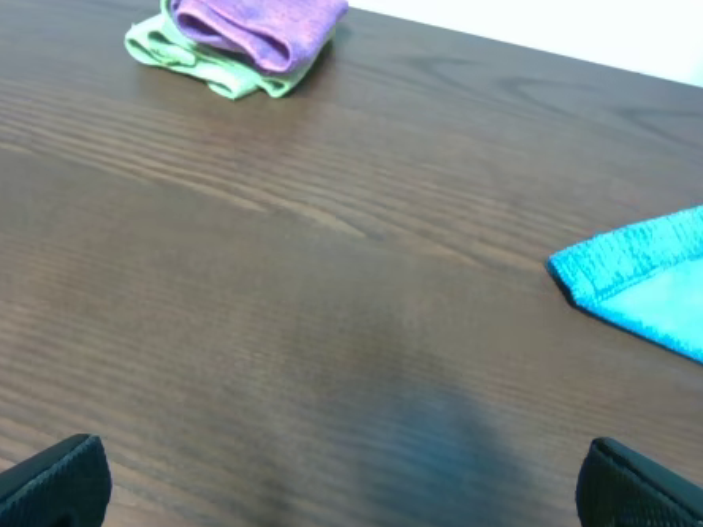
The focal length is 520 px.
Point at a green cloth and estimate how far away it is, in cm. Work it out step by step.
Pixel: (157, 45)
Edges: (139, 23), (290, 89)
Size in pixels = √((290 − 139)² + (89 − 23)²) = 165 px
Physical size ≈ 12.9 cm
Depth = focal length × physical size ÷ size in pixels = 520 × 12.9 ÷ 165 = 40.7 cm
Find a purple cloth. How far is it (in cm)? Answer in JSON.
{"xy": [274, 29], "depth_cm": 37.3}
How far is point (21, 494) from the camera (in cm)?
7.1
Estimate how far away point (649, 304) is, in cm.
29.5
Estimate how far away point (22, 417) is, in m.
0.22
